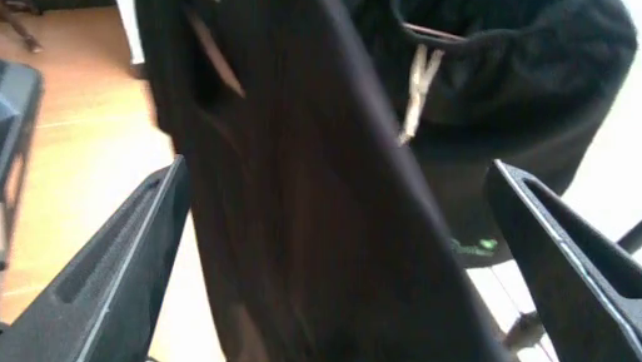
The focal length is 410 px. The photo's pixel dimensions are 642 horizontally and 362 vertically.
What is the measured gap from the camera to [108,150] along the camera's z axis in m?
1.588

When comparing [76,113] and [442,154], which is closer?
[442,154]

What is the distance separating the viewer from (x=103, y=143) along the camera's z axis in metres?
1.616

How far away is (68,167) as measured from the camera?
1504 mm

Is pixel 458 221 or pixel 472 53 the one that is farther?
pixel 458 221

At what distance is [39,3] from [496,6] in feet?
8.769

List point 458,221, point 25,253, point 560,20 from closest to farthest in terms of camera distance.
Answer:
point 560,20
point 458,221
point 25,253

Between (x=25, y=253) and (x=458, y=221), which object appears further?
(x=25, y=253)

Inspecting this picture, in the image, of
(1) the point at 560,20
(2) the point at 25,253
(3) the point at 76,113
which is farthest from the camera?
(3) the point at 76,113

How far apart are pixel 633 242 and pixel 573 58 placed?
22.7 centimetres

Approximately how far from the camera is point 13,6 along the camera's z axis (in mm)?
2215

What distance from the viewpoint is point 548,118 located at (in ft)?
1.604

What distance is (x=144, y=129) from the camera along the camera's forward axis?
169.7cm

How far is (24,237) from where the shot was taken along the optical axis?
1.280 metres

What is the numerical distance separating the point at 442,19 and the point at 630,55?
200 millimetres

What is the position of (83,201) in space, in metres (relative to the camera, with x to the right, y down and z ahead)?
(-0.861, 0.072, 1.409)

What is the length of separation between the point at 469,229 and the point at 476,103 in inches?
8.87

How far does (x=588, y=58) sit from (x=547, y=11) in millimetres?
67

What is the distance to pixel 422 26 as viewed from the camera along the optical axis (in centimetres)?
50.2

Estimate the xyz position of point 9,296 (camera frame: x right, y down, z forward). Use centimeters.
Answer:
(-93.8, 34.6, 114.5)

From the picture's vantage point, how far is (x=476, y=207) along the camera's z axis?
2.014ft

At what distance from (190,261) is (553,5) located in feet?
3.884

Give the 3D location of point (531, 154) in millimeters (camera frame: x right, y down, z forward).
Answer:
(265, -33, 519)
